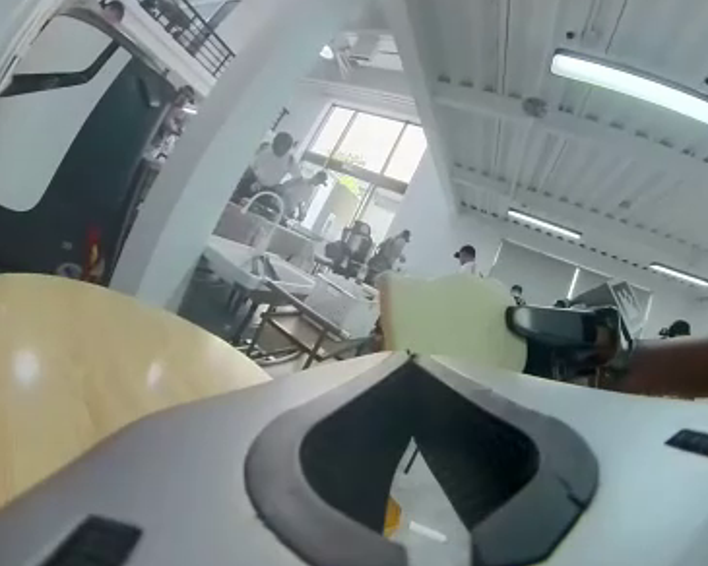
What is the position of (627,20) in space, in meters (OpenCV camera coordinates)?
(1.307, -1.225, 0.653)

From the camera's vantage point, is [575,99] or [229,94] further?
[575,99]

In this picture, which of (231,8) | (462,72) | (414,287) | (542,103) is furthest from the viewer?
(231,8)

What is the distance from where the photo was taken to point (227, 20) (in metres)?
4.21

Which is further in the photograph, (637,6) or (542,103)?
(542,103)

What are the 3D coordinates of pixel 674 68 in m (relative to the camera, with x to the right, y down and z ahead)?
(1.699, -1.058, 0.703)

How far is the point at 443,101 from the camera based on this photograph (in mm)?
1943

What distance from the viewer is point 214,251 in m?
0.99

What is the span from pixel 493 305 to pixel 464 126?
2789mm

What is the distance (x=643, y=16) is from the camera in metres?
0.58

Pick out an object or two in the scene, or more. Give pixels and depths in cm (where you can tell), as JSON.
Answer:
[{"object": "bread", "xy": [447, 314], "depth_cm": 21.0}, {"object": "table", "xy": [45, 384]}]

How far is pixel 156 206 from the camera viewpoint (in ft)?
2.90

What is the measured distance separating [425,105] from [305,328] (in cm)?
206.1

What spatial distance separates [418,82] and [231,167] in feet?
5.51

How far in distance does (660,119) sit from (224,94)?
2.49 metres

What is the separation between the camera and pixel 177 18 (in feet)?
11.90

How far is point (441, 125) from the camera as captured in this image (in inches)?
94.17

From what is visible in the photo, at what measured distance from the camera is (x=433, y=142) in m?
2.64
